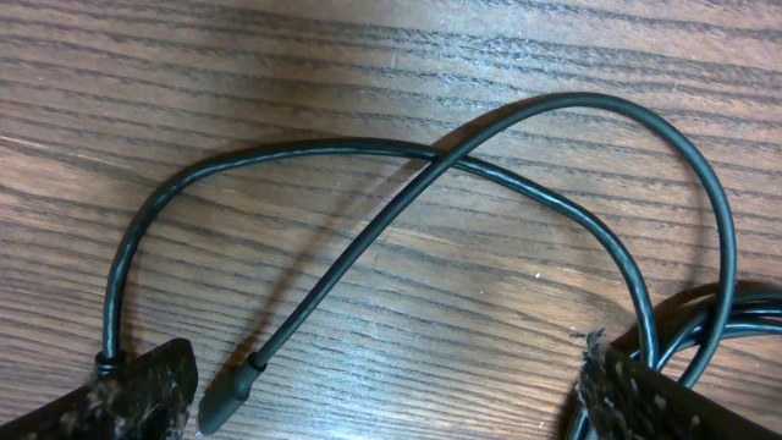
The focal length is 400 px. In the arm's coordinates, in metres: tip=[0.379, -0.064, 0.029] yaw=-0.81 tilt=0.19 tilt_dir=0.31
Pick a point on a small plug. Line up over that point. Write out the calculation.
Small plug: at (226, 395)
Going straight down, the gripper lands at: (380, 294)
Error right in the image ≈ -0.048 m
Error up in the image ≈ -0.027 m
Image right, in the arm's axes = (cos(yaw), sin(yaw)) = (cos(-0.81), sin(-0.81)) = (0.689, -0.724)
Image up, in the arm's axes = (-sin(yaw), cos(yaw)) = (0.724, 0.689)
Move = error right × image right + error up × image up = -0.048 × (0.689, -0.724) + (-0.027) × (0.724, 0.689) = (-0.053, 0.016) m
New position = tip + move = (0.379, -0.064) + (-0.053, 0.016) = (0.326, -0.048) m
Distance to move = √((-0.053)² + 0.016²) = 0.055 m
Lined up already (within 0.02 m)? 0.055 ≥ 0.02, so no
